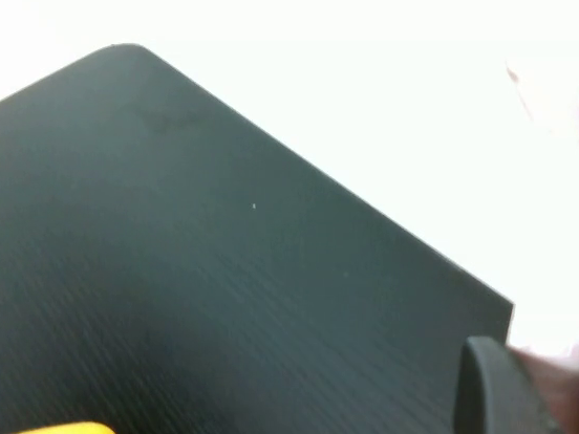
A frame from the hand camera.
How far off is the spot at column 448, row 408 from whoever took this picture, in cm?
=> It's about 28.1 cm away.
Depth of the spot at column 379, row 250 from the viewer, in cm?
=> 34.3 cm from the camera.
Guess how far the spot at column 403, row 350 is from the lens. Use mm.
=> Depth: 301 mm.
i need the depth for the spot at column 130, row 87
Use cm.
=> 47.4 cm.
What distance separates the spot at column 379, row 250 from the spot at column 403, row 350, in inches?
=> Approximately 2.4 in.
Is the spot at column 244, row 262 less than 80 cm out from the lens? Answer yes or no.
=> Yes.
